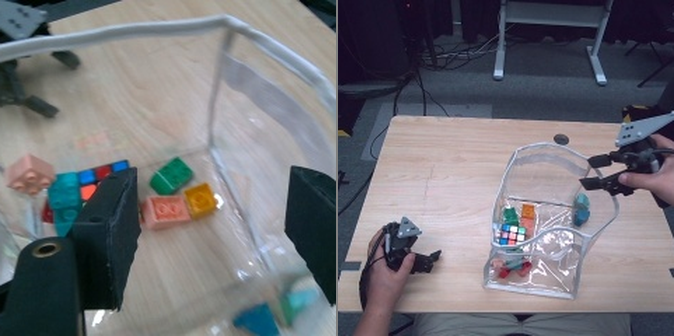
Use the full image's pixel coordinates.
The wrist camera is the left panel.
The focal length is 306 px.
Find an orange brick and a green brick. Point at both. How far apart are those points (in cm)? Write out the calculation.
Orange brick: pixel (202, 201), depth ≈ 35.0 cm
Green brick: pixel (171, 174), depth ≈ 36.4 cm
Difference across the image ≈ 4.7 cm
Depth difference = 36.4 - 35.0 = 1.4 cm
Distance = √(difference across the image² + depth difference²) = √(4.7² + 1.4²) = 4.9 cm
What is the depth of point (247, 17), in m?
0.540
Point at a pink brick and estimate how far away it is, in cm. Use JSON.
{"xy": [165, 212], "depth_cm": 34.1}
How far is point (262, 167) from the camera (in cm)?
39.5
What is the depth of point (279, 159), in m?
0.400
